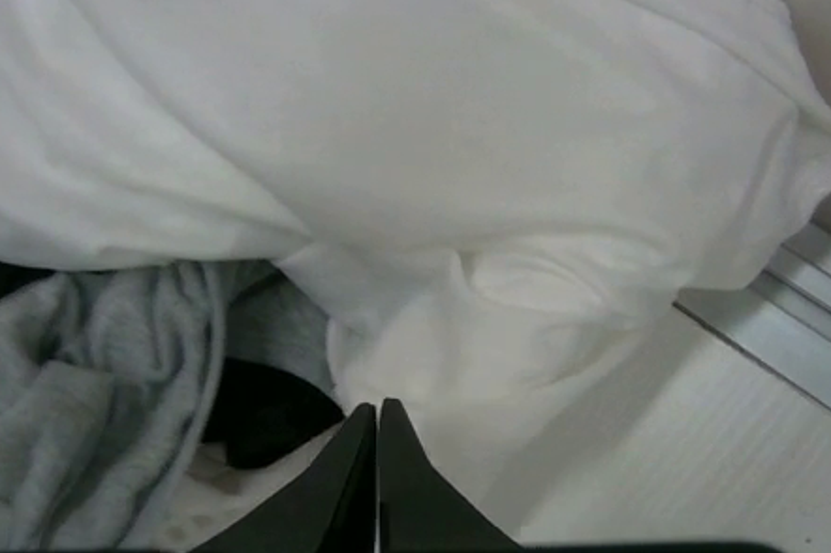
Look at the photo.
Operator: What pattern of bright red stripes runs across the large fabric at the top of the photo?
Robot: None; it's plain white.
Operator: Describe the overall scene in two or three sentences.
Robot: A close-up view shows a pile of soft, crumpled fabric, mostly white, with grey and black pieces at the lower left. The dark, pointed tips of a gripper reach in from the bottom edge. At the right there is a pale flat surface with a ridged, silvery strip.
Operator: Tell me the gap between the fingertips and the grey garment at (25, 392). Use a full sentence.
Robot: The grey garment at (25, 392) lies roughly 125 millimeters from the fingertips.
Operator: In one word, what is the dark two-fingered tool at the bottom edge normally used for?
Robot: Gripping
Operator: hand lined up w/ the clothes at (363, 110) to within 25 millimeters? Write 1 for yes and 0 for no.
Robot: 1
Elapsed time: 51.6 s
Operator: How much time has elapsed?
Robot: 51.6 seconds
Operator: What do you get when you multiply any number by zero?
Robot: Multiplying any number by zero gives zero.
